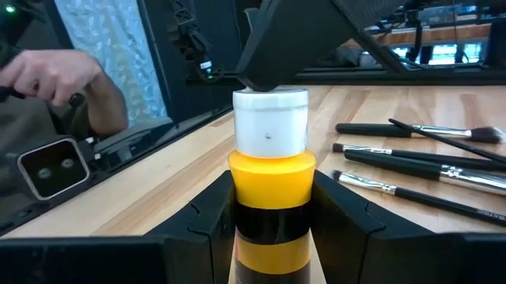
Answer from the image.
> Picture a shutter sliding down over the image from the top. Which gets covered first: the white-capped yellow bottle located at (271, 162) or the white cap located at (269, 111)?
The white cap.
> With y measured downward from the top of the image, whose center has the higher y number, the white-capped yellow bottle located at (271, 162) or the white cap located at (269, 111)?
The white-capped yellow bottle.
